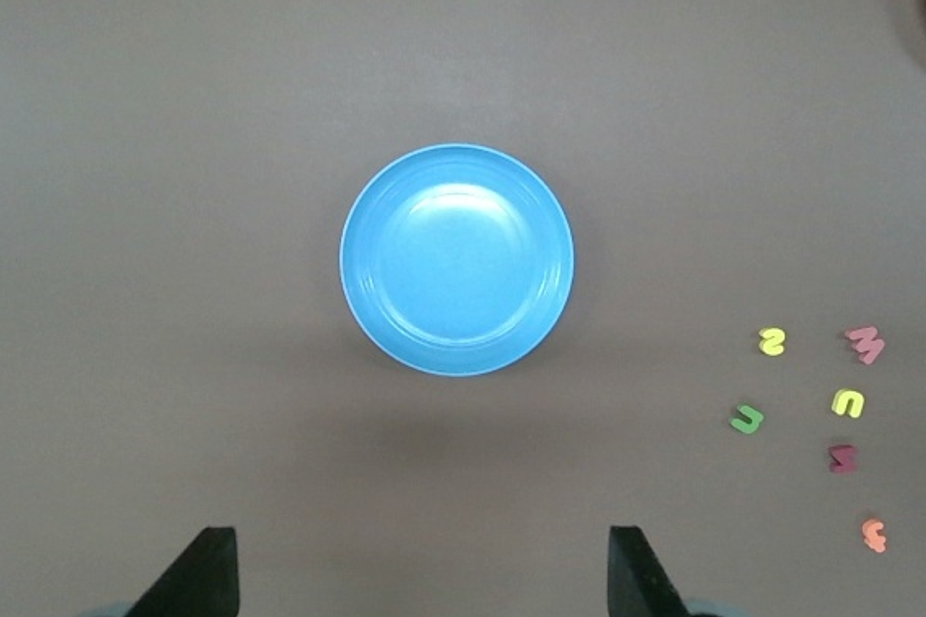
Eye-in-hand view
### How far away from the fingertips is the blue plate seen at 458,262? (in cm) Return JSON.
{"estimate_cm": 39.8}

